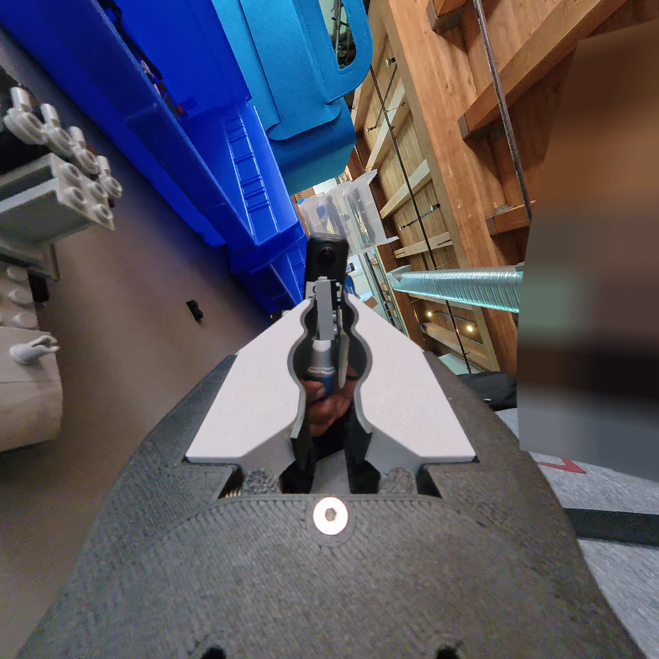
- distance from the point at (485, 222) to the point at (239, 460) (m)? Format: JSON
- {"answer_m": 4.389}
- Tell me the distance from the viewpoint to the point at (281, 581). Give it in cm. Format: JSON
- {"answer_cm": 4.3}
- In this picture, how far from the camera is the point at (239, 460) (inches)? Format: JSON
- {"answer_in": 2.5}
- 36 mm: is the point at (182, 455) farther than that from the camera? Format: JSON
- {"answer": true}
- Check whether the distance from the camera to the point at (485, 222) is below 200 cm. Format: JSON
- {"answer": false}
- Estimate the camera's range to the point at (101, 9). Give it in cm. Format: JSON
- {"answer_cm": 14.0}
